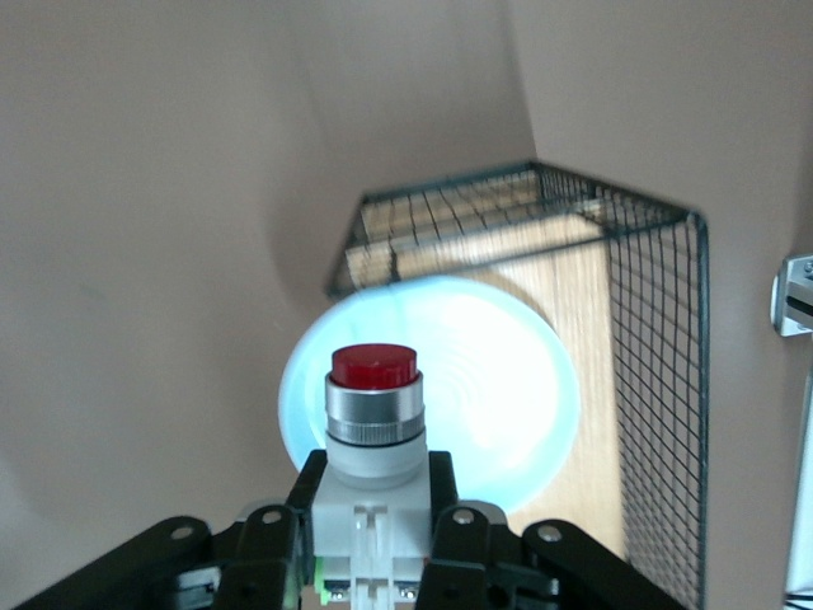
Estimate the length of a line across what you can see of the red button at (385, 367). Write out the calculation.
Actual size: about 2.2 cm
Edge pixels: (333, 367), (416, 367)
Apparent size = 416 - 333 = 83 px
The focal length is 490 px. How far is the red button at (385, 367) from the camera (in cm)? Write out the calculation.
Distance = focal length * actual size / apparent size = 490 * 2.2 / 83 = 13.0 cm
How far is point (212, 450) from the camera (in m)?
0.522
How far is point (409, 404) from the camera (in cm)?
13.2
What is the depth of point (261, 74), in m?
0.397
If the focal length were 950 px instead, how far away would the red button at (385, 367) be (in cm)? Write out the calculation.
Distance = focal length * actual size / apparent size = 950 * 2.2 / 83 = 25.2 cm
